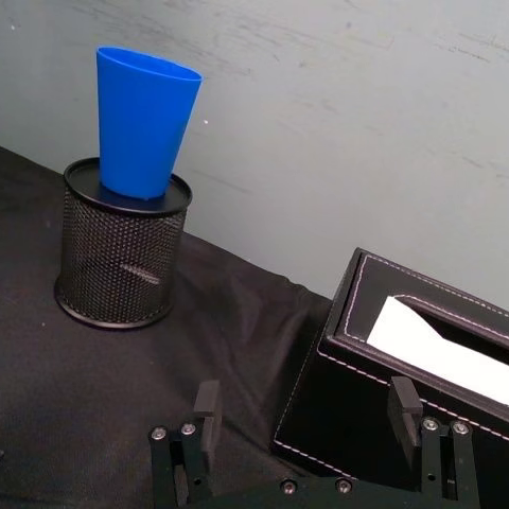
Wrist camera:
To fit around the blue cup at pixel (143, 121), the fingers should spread 2.0 in.
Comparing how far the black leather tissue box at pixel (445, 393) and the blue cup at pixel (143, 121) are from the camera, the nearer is the black leather tissue box.
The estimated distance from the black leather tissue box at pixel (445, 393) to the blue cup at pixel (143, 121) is 8.6 in.
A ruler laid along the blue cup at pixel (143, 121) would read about 3.7 in.
